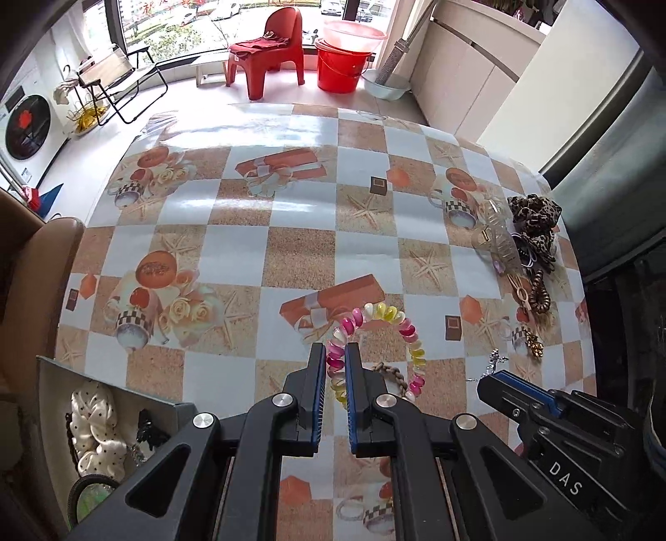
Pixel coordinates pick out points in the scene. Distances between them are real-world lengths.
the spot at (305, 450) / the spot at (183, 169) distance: 323mm.
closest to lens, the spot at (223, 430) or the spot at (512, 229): The spot at (223, 430).
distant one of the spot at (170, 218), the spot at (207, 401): The spot at (170, 218).
